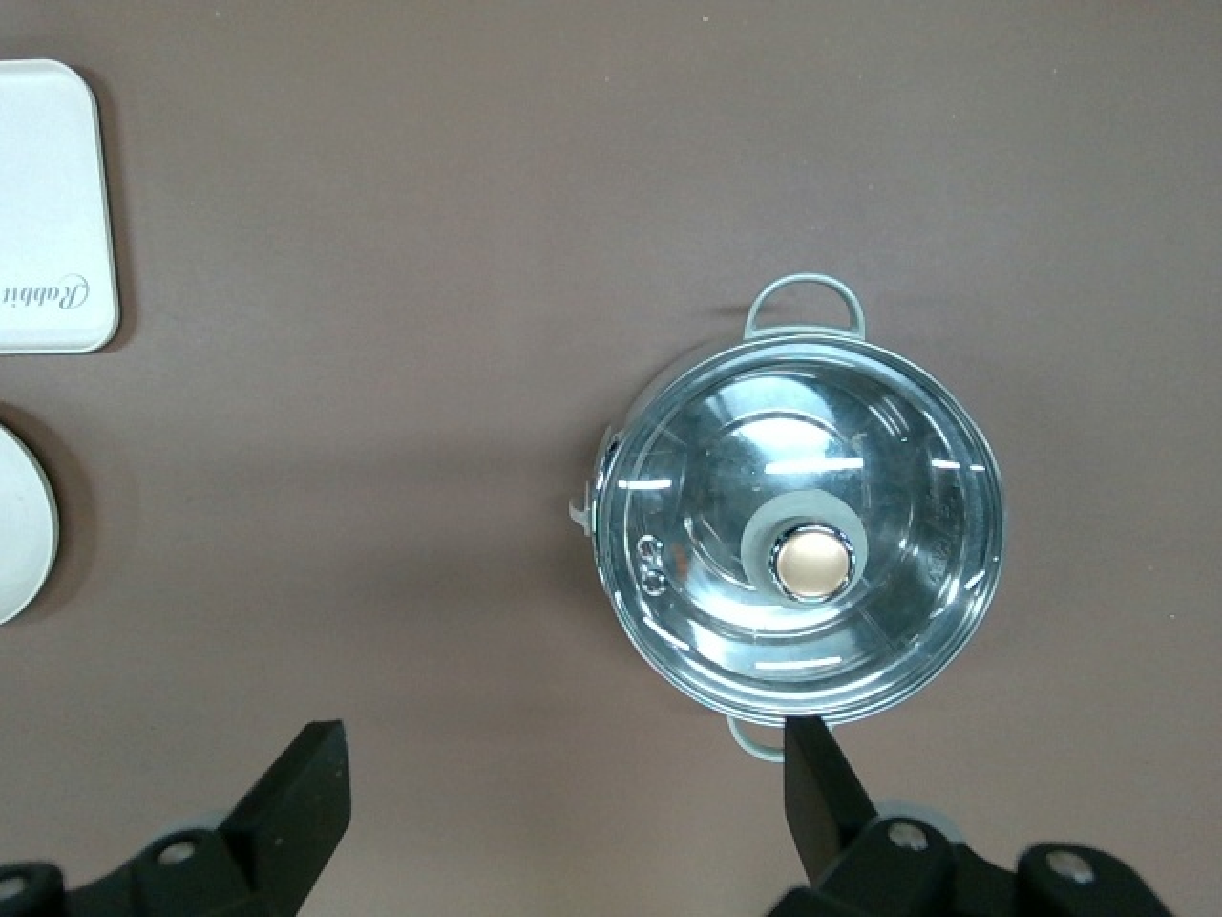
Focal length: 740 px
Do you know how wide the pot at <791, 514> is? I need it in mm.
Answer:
approx. 244 millimeters
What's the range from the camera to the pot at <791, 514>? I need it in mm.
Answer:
approx. 389 millimeters
